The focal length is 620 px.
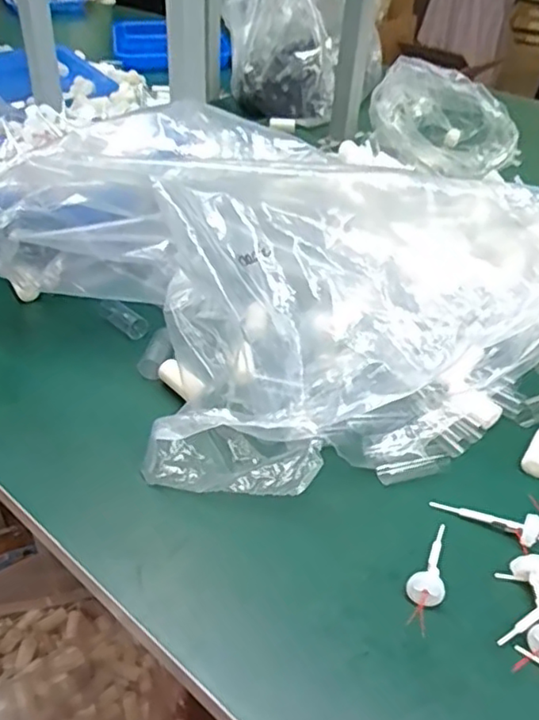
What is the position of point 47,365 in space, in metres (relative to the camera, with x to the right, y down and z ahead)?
(-0.191, 0.007, 0.521)

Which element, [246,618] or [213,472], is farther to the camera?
[213,472]

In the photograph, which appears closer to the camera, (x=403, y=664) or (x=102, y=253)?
(x=403, y=664)

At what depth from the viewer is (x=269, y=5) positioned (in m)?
1.212

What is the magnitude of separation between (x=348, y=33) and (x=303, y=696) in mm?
939

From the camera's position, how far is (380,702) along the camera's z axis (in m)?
0.309

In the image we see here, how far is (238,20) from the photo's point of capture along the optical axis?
1.193 m

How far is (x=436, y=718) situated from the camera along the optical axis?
0.998 ft

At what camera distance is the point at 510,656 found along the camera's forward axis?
332mm

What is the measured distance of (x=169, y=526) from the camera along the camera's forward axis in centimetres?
40.3

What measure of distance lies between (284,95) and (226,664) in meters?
1.018

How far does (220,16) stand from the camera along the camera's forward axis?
1166mm

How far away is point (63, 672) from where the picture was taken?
2.385ft

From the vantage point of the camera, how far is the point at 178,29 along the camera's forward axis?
2.427ft

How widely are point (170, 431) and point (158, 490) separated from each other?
0.156 feet

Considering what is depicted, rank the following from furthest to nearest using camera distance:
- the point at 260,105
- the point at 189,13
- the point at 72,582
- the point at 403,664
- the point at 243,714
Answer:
the point at 260,105 → the point at 189,13 → the point at 72,582 → the point at 403,664 → the point at 243,714

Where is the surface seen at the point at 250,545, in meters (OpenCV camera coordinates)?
(-0.013, 0.119, 0.380)

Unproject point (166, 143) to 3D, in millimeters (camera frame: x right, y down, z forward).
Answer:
(-97, -196, 597)

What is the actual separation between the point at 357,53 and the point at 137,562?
86.6 centimetres

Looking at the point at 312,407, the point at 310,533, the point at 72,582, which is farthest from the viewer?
the point at 72,582

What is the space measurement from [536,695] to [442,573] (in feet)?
0.275

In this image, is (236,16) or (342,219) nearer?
(342,219)

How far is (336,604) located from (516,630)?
0.331ft
